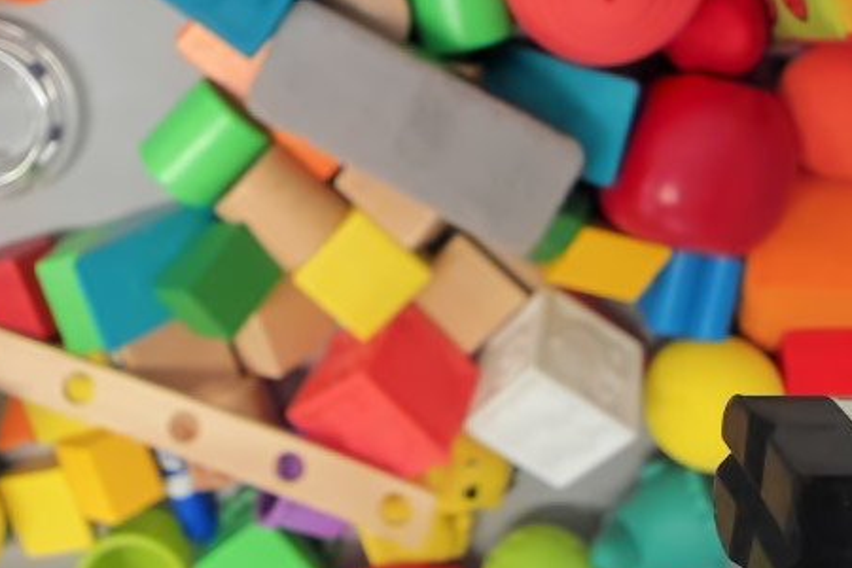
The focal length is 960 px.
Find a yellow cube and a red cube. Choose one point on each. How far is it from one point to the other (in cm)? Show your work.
Yellow cube: pixel (362, 275), depth ≈ 42.0 cm
Red cube: pixel (383, 400), depth ≈ 40.8 cm
Gap across the image ≈ 5.2 cm
Depth gap = 42.0 − 40.8 = 1.2 cm
Total distance = √(gap across the image² + depth gap²) = √(5.2² + 1.2²) = 5.3 cm
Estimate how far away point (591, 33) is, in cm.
36.2
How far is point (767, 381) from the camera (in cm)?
43.3
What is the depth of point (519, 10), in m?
0.380
